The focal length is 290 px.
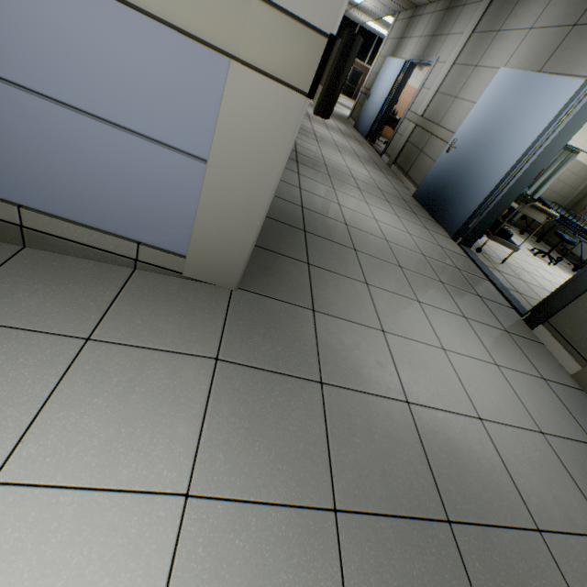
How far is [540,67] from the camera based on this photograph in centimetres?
379

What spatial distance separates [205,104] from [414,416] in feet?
5.44

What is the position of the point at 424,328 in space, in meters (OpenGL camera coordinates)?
(0.95, -0.26, -2.14)

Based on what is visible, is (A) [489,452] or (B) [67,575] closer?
(B) [67,575]

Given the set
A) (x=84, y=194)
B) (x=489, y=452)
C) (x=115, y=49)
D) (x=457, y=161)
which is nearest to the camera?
(x=115, y=49)

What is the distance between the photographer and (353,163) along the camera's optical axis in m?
5.55

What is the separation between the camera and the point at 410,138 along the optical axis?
6.46 metres

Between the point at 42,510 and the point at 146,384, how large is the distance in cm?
41

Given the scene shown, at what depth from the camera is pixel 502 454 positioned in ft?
4.99

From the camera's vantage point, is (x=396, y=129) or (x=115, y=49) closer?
(x=115, y=49)

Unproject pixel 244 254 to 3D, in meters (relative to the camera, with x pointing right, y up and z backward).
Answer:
(-0.25, 0.20, -1.48)

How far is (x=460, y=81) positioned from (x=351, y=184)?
328 centimetres

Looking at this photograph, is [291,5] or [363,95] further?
[363,95]

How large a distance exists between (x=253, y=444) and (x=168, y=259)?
975 mm

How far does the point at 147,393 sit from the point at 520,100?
518 cm

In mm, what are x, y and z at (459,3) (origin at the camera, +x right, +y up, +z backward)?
(3486, 6112, -6180)

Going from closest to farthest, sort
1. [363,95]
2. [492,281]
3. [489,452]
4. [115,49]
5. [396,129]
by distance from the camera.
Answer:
1. [115,49]
2. [489,452]
3. [492,281]
4. [396,129]
5. [363,95]

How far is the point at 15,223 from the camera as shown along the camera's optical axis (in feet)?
4.43

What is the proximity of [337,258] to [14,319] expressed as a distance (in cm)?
196

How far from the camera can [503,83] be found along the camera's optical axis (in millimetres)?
4047

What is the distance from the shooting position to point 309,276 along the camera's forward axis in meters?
2.04

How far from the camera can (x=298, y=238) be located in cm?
238

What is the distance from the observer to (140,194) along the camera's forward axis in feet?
4.27
